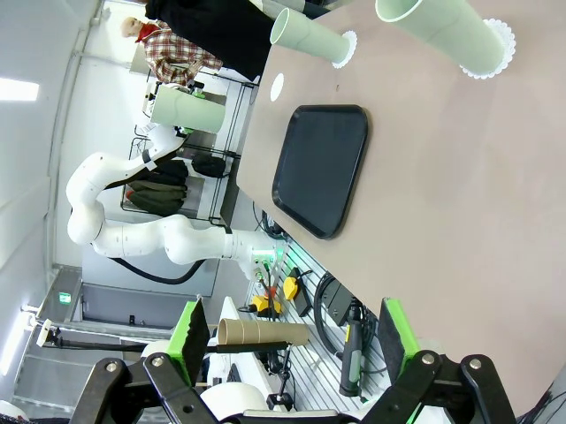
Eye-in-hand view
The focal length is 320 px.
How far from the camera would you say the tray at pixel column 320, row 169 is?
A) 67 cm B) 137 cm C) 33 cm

A)

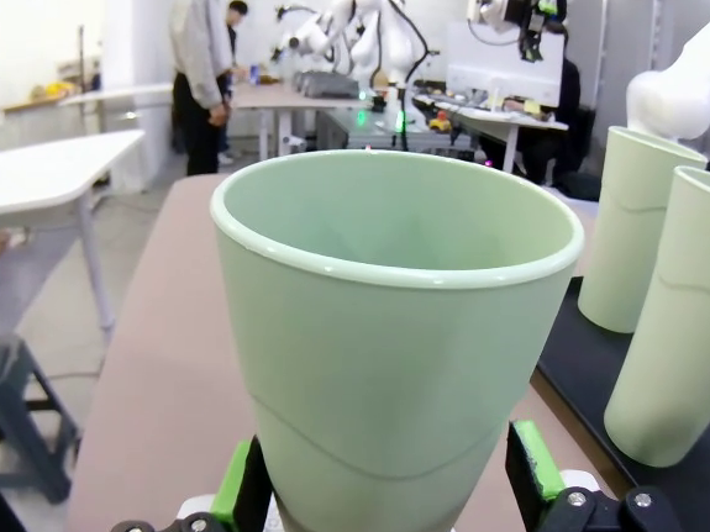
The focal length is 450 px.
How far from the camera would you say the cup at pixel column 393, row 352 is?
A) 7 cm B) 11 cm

A)

